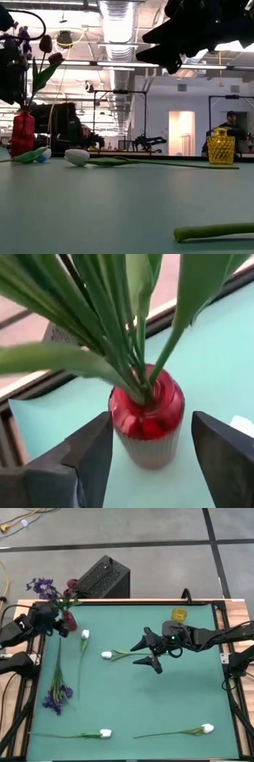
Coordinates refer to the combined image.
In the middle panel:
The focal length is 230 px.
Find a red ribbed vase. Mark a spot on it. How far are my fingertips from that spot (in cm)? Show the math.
Where the fingertips would meet: at (152, 423), depth ≈ 11.0 cm
Red ribbed vase: at (146, 420), depth ≈ 13.0 cm
Forward = object depth - fingertip depth = 13.0 - 11.0 = 2.0 cm
Right of the fingertips ≈ -0.2 cm
Down from the fingertips ≈ 0.2 cm
Total distance = √(forward² + right² + down²) = √(2.0² + (-0.2)² + 0.2²) = 2.0 cm
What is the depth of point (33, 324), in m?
1.536
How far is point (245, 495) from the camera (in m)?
0.065
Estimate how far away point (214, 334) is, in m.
0.306
